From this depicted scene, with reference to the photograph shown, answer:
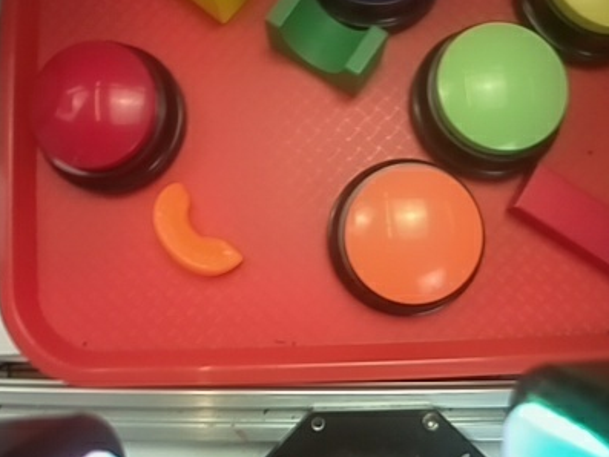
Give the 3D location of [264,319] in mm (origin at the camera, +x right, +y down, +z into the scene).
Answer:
(-23, 52, 290)

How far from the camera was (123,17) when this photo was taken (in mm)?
314

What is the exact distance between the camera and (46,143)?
27.7cm

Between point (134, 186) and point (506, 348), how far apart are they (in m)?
0.234

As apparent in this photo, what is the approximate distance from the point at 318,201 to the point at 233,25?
11.8 centimetres

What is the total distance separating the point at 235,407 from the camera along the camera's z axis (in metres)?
0.279

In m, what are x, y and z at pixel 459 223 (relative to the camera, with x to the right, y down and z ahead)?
(0.081, -0.003, 0.264)

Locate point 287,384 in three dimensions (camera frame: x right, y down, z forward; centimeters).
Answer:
(-1.0, 8.7, 28.0)

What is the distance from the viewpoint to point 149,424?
0.281 metres

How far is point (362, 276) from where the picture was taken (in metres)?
0.265

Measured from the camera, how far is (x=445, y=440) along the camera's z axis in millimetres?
258

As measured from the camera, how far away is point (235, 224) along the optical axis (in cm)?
29.8

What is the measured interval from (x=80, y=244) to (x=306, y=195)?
13.6cm

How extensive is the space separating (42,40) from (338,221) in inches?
8.42

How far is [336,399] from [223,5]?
0.234m

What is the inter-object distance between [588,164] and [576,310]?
8.8 centimetres

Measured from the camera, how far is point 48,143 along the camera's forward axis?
0.907 ft

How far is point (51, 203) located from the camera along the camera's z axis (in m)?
0.304
